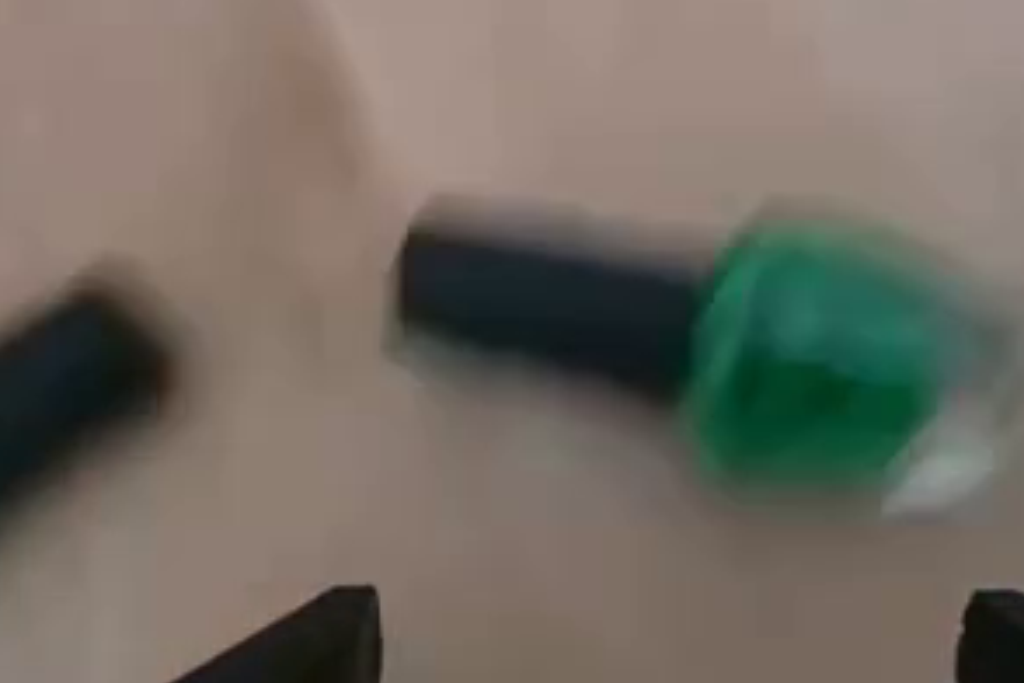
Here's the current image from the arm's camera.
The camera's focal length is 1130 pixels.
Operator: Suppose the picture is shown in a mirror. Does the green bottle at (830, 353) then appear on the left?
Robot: yes
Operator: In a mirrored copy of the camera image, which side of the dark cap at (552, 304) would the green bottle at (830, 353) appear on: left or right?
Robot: left
